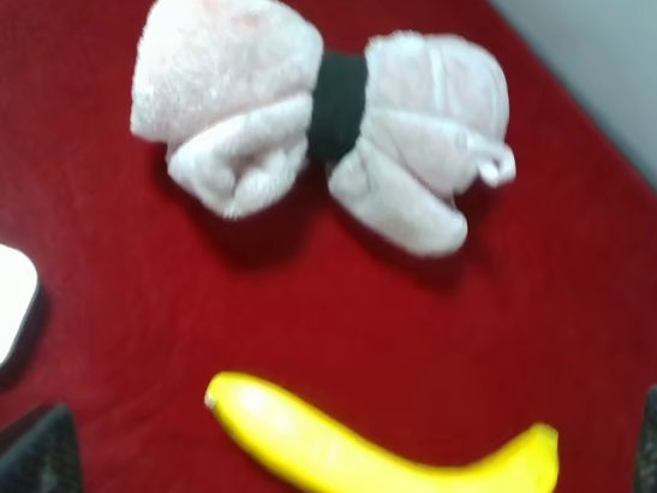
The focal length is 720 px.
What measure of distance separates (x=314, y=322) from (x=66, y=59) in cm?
19.5

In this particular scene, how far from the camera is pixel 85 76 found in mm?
398

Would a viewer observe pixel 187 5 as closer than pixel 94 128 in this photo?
Yes

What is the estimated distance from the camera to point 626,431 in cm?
41.8

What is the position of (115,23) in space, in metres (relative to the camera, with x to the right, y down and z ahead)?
(-0.117, -0.123, 0.407)

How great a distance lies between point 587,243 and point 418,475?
18.0 centimetres

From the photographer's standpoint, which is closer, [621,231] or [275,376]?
[275,376]

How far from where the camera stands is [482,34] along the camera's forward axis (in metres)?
0.454

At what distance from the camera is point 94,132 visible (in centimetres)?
39.2

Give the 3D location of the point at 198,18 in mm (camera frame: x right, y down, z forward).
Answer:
(-59, -104, 336)

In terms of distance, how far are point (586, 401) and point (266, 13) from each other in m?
0.276

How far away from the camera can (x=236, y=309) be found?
0.388 meters

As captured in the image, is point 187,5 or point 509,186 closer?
point 187,5

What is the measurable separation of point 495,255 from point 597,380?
9.3cm

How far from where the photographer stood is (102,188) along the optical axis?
38.7 cm

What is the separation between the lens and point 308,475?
1.135ft

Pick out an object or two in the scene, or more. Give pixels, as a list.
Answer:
- black band [339,105]

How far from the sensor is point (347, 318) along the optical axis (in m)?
0.399
